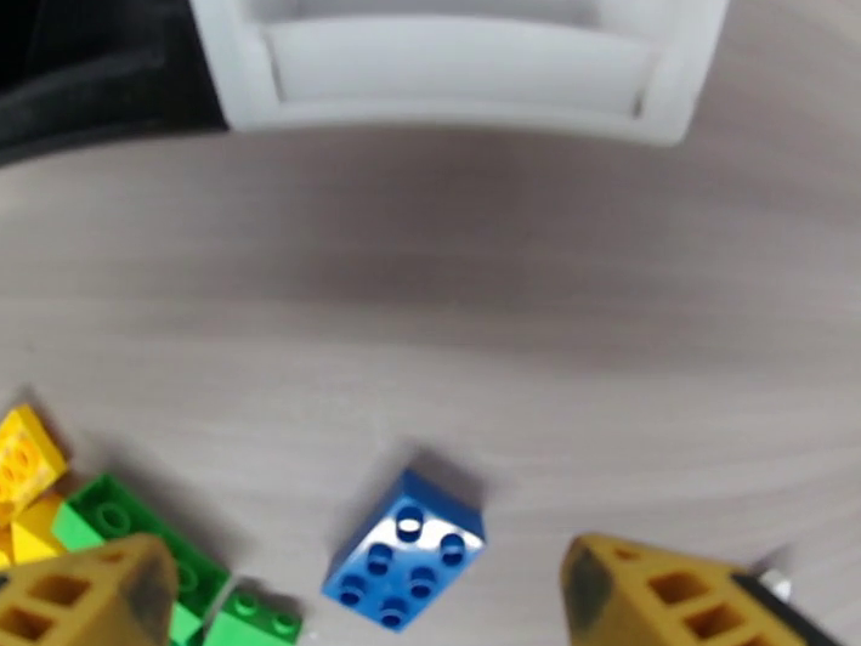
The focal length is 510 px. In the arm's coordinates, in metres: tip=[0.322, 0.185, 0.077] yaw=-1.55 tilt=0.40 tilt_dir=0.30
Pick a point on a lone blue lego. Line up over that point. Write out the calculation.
Lone blue lego: pixel (406, 548)
Spot straight below the gripper: (408, 452)
Gap right in the picture ≈ 0.002 m
Gap up in the picture ≈ -0.024 m
Picture right, in the arm's axes = (cos(yaw), sin(yaw)) = (cos(-1.55), sin(-1.55)) = (0.021, -1.000)
Picture up, in the arm's axes = (-sin(yaw), cos(yaw)) = (1.000, 0.021)
Move = gap right * picture right + gap up * picture up = 0.002 * (0.021, -1.000) + (-0.024) * (1.000, 0.021) = (-0.024, -0.003) m
New position = tip + move = (0.322, 0.185) + (-0.024, -0.003) = (0.298, 0.182) m
Distance to move = sqrt((-0.024)^2 + (-0.003)^2) = 0.024 m
Lined up before the move (within 0.02 m)? 0.024 >= 0.02, so no
